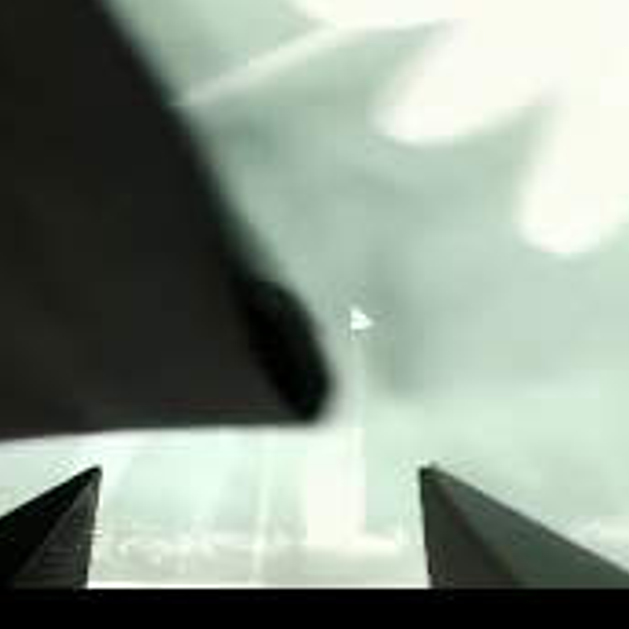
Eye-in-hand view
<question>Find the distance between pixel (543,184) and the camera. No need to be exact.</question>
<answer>~15 cm.</answer>
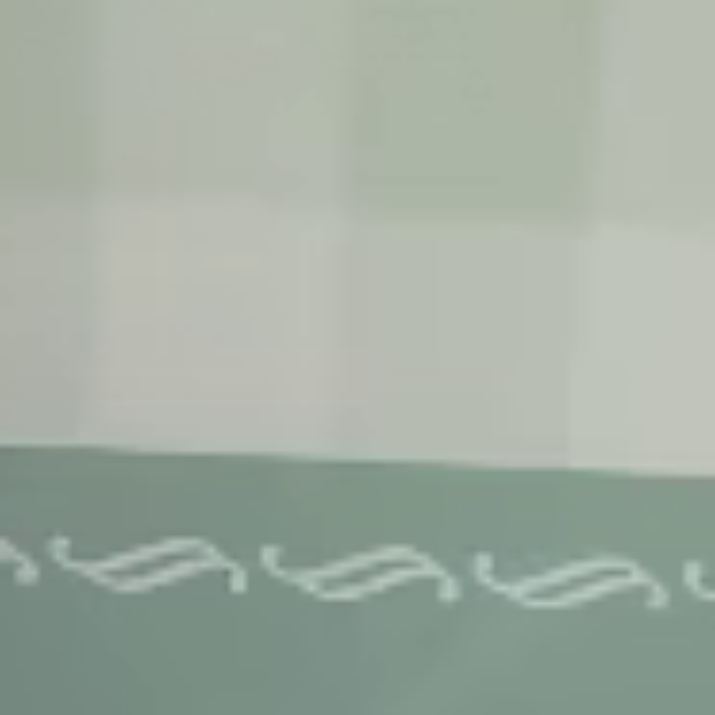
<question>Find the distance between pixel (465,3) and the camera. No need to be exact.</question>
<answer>~29 cm.</answer>
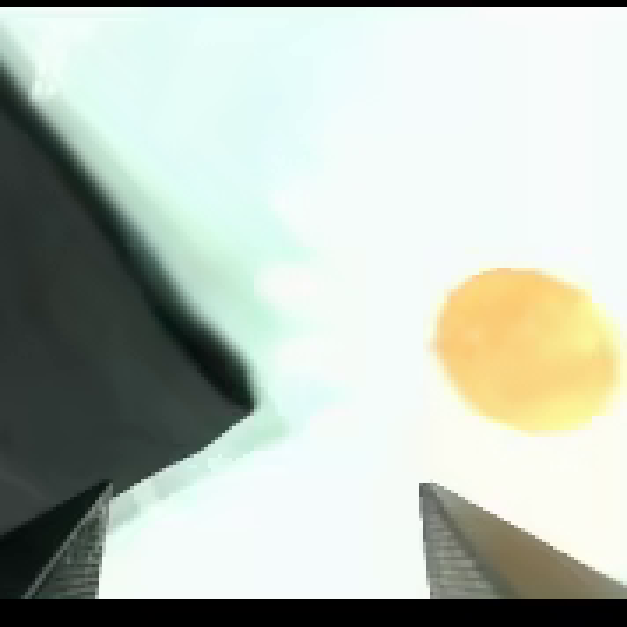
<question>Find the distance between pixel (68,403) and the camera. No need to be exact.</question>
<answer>~25 cm.</answer>
